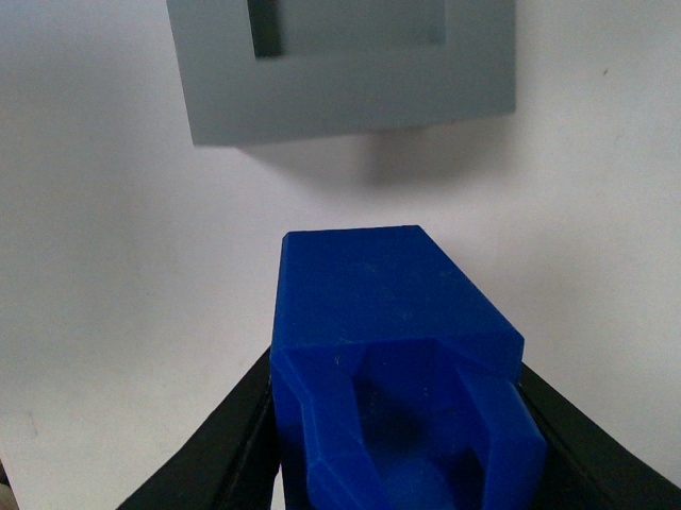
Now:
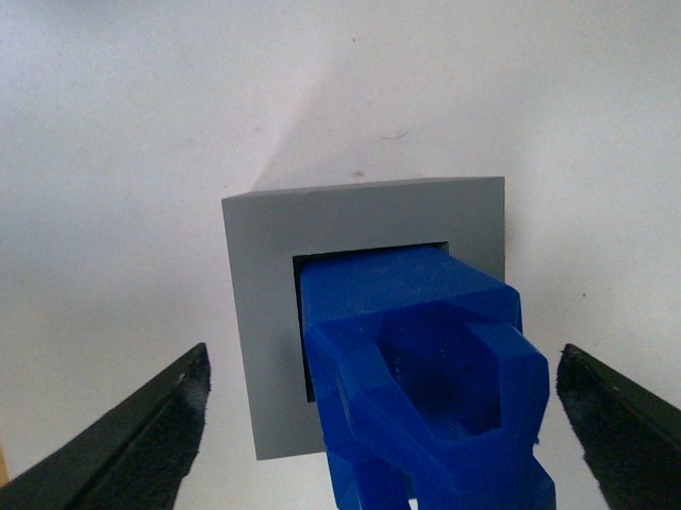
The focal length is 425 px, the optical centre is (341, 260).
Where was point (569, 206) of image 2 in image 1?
out of view
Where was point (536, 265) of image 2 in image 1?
[541, 26]
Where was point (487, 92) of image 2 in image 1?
out of view
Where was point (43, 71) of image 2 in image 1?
out of view
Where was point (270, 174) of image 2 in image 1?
out of view
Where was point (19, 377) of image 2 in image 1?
out of view
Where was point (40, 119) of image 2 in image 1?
out of view
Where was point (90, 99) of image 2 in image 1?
out of view
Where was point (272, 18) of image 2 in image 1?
out of view
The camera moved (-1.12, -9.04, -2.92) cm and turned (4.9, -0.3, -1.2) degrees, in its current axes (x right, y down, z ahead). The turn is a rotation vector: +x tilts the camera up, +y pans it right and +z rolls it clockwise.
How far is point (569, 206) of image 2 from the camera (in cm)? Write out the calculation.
Match in image 1: out of view, so can't triangulate
Estimated depth: about 22.5 cm
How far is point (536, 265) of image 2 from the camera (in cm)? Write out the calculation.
Match in image 1: (541, 26)
Lens distortion: small
Corrected for the turn = (541, 26) rotated by (-4.9, 0.3, 1.2) degrees = (540, 75)
Shift in y = 75 - 265 = -190 px
Pixels from centre = 75 - 260 = -185 px
Depth = (focal length * move down - pixels from centre * move ahead) / shift = (425 * (-9.04) - (-185) * (-2.92)) / (-190) = (-3842 - 540.2) / (-190) = -4382.2 / (-190) = 23.1 cm
